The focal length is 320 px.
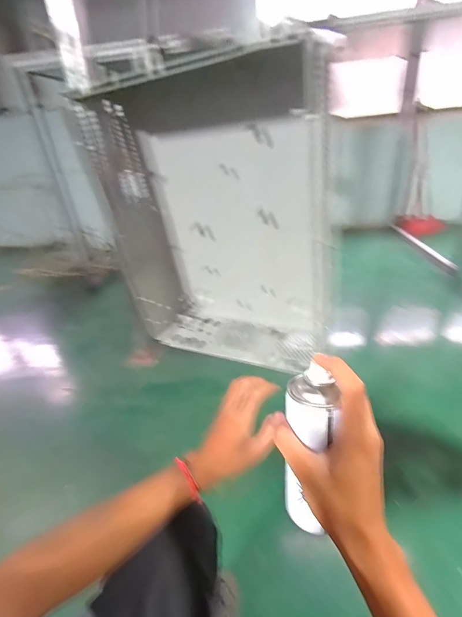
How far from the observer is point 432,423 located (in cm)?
124.8

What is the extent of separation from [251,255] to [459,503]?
3.350 ft

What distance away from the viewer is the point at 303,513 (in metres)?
0.35

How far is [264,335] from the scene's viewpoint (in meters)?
0.61

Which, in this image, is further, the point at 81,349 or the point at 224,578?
the point at 81,349

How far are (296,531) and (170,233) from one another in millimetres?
811

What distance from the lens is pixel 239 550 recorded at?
84.9 centimetres

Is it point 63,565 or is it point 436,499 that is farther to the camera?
point 436,499

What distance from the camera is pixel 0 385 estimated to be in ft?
5.17

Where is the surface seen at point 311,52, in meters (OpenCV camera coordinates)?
(0.072, -0.228, 0.289)

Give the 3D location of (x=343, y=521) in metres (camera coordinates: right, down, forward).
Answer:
(0.095, 0.179, 0.272)

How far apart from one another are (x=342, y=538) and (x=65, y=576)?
320 mm

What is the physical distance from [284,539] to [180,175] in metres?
0.90

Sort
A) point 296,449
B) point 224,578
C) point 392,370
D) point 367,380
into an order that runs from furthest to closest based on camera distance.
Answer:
point 392,370, point 367,380, point 224,578, point 296,449

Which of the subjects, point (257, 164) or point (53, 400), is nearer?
point (257, 164)

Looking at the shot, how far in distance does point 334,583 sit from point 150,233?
0.87 meters

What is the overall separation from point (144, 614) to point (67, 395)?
4.485ft

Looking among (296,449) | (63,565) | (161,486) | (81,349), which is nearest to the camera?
(296,449)

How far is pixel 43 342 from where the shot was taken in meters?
2.07

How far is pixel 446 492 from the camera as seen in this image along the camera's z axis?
3.280 ft

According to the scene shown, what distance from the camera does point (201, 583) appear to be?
1.395 feet

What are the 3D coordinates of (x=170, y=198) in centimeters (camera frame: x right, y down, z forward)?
(-10.6, -19.3, 56.9)

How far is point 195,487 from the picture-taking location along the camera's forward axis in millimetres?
456
